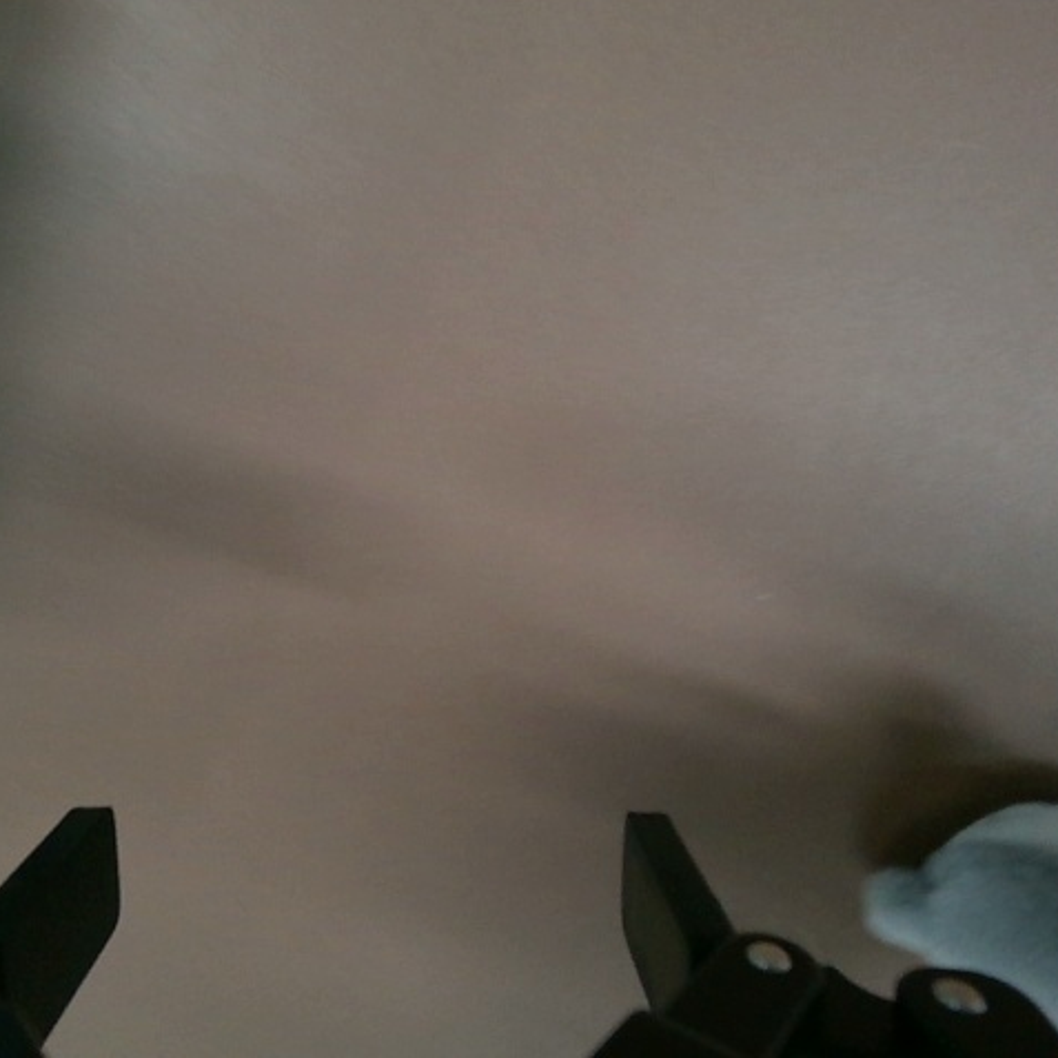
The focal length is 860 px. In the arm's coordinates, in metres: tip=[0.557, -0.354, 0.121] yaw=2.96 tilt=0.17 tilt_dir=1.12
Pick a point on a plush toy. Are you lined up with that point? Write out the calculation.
Plush toy: pixel (1021, 901)
Spot straight below the gripper: (409, 626)
Error right in the picture: about 0.188 m
Error up in the picture: about -0.075 m
Picture right, in the arm's axes = (cos(yaw), sin(yaw)) = (cos(2.96), sin(2.96)) = (-0.984, 0.181)
Picture up, in the arm's axes = (-sin(yaw), cos(yaw)) = (-0.181, -0.984)
Move = error right * picture right + error up * picture up = 0.188 * (-0.984, 0.181) + (-0.075) * (-0.181, -0.984) = (-0.171, 0.108) m
Target = tip + move = (0.557, -0.354) + (-0.171, 0.108) = (0.386, -0.246) m
Distance to move = sqrt((-0.171)^2 + 0.108^2) = 0.202 m
Lined up (within 0.02 m)? 0.202 >= 0.02, so no
